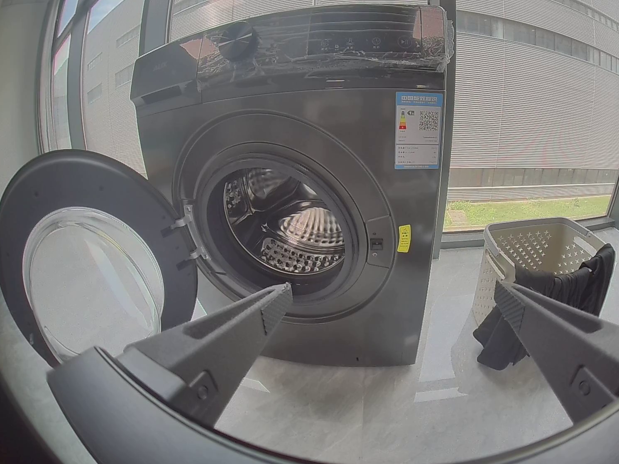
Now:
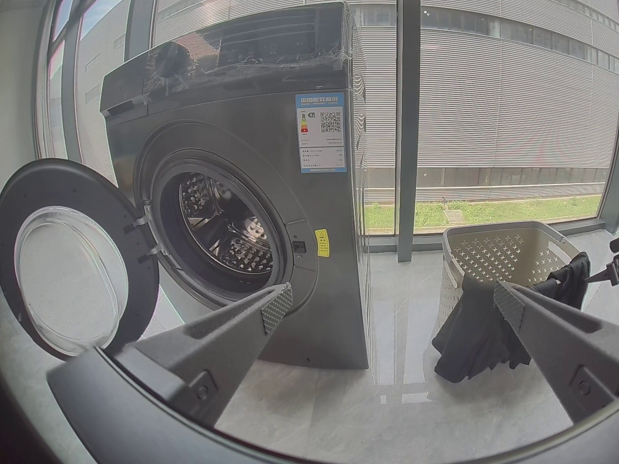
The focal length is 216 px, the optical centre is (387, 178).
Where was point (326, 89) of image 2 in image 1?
[426, 89]
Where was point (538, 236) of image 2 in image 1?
[564, 231]
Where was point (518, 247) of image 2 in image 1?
[546, 242]
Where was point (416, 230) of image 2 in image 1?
[443, 229]
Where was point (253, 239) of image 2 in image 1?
[288, 240]
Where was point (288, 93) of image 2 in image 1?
[388, 89]
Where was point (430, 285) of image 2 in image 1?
[460, 281]
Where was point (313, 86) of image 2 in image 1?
[414, 85]
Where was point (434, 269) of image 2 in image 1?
[460, 266]
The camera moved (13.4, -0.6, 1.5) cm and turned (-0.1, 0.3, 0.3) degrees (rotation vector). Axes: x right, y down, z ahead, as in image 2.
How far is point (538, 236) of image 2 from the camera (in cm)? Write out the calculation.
Same point in image 1: (564, 231)
Lens distortion: too large to triangulate
Depth ≈ 63.2 cm
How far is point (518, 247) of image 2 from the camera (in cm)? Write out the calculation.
Same point in image 1: (546, 242)
Lens distortion: too large to triangulate
Depth ≈ 67.0 cm
